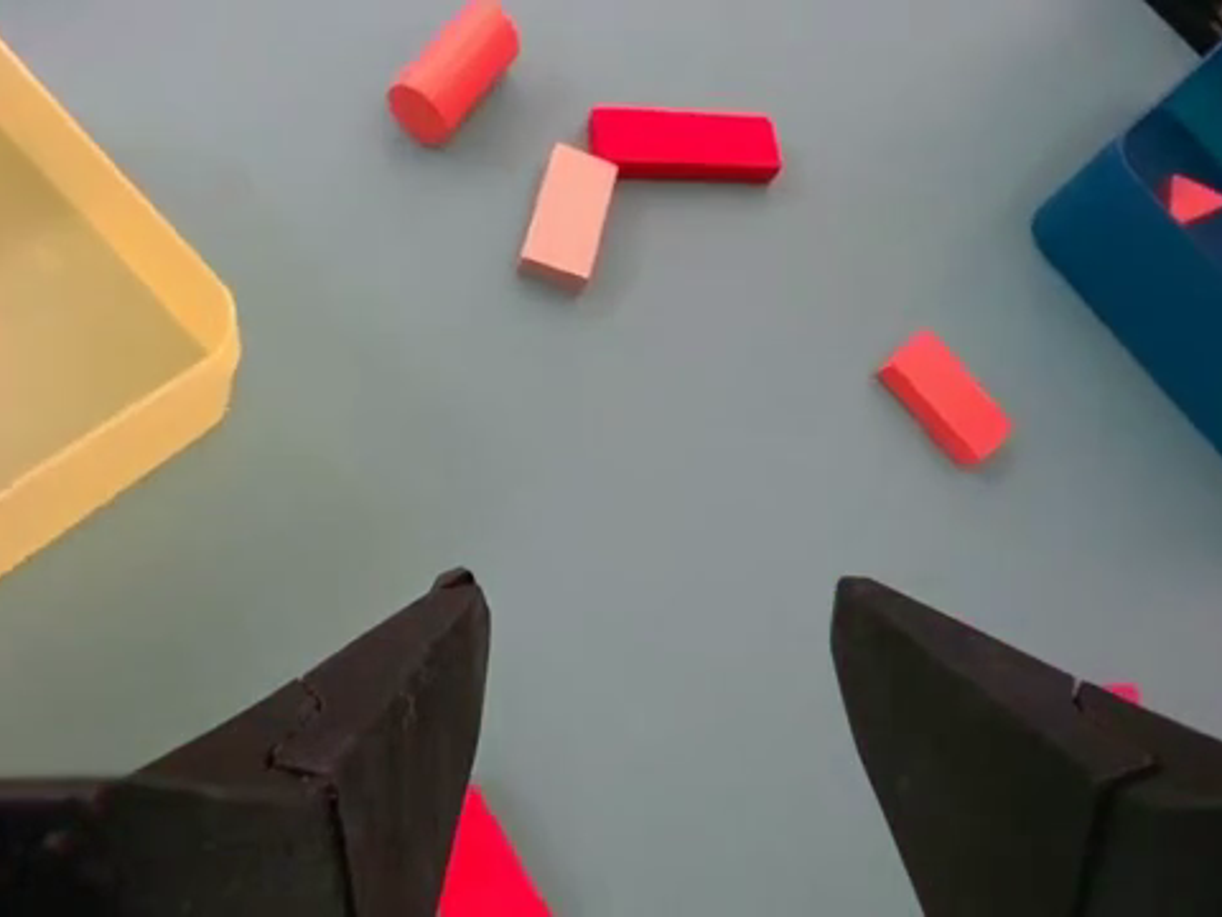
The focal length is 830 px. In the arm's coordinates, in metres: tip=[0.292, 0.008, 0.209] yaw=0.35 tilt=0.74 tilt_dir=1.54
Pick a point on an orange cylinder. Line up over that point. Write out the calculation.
Orange cylinder: pixel (449, 72)
Where the gripper would land: (435, 698)
Gap right in the picture ≈ -0.014 m
Gap up in the picture ≈ 0.248 m
Picture right, in the arm's axes = (cos(yaw), sin(yaw)) = (cos(0.35), sin(0.35)) = (0.939, 0.343)
Picture up, in the arm's axes = (-sin(yaw), cos(yaw)) = (-0.343, 0.939)
Move = gap right · picture right + gap up · picture up = -0.014 · (0.939, 0.343) + 0.248 · (-0.343, 0.939) = (-0.098, 0.228) m
New position = tip + move = (0.292, 0.008) + (-0.098, 0.228) = (0.194, 0.236) m
Distance to move = √((-0.098)² + 0.228²) = 0.248 m
Lined up to begin with (within 0.02 m)? 0.248 ≥ 0.02, so no
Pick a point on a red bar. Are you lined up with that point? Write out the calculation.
Red bar: pixel (683, 146)
Where the gripper would land: (435, 698)
Gap right in the picture ≈ 0.094 m
Gap up in the picture ≈ 0.242 m
Picture right, in the arm's axes = (cos(yaw), sin(yaw)) = (cos(0.35), sin(0.35)) = (0.939, 0.343)
Picture up, in the arm's axes = (-sin(yaw), cos(yaw)) = (-0.343, 0.939)
Move = gap right · picture right + gap up · picture up = 0.094 · (0.939, 0.343) + 0.242 · (-0.343, 0.939) = (0.005, 0.259) m
New position = tip + move = (0.292, 0.008) + (0.005, 0.259) = (0.297, 0.267) m
Distance to move = √(0.005² + 0.259²) = 0.259 m
Lined up (within 0.02 m)? 0.259 ≥ 0.02, so no
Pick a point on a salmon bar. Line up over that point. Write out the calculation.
Salmon bar: pixel (568, 210)
Where the gripper would land: (435, 698)
Gap right in the picture ≈ 0.041 m
Gap up in the picture ≈ 0.199 m
Picture right, in the arm's axes = (cos(yaw), sin(yaw)) = (cos(0.35), sin(0.35)) = (0.939, 0.343)
Picture up, in the arm's axes = (-sin(yaw), cos(yaw)) = (-0.343, 0.939)
Move = gap right · picture right + gap up · picture up = 0.041 · (0.939, 0.343) + 0.199 · (-0.343, 0.939) = (-0.030, 0.201) m
New position = tip + move = (0.292, 0.008) + (-0.030, 0.201) = (0.262, 0.209) m
Distance to move = √((-0.030)² + 0.201²) = 0.203 m
Lined up to begin with (within 0.02 m)? 0.203 ≥ 0.02, so no
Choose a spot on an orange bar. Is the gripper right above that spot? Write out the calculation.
Orange bar: pixel (940, 398)
Where the gripper would land: (435, 698)
Gap right in the picture ≈ 0.216 m
Gap up in the picture ≈ 0.133 m
Picture right, in the arm's axes = (cos(yaw), sin(yaw)) = (cos(0.35), sin(0.35)) = (0.939, 0.343)
Picture up, in the arm's axes = (-sin(yaw), cos(yaw)) = (-0.343, 0.939)
Move = gap right · picture right + gap up · picture up = 0.216 · (0.939, 0.343) + 0.133 · (-0.343, 0.939) = (0.157, 0.199) m
New position = tip + move = (0.292, 0.008) + (0.157, 0.199) = (0.449, 0.207) m
Distance to move = √(0.157² + 0.199²) = 0.253 m
Lined up (within 0.02 m)? 0.253 ≥ 0.02, so no
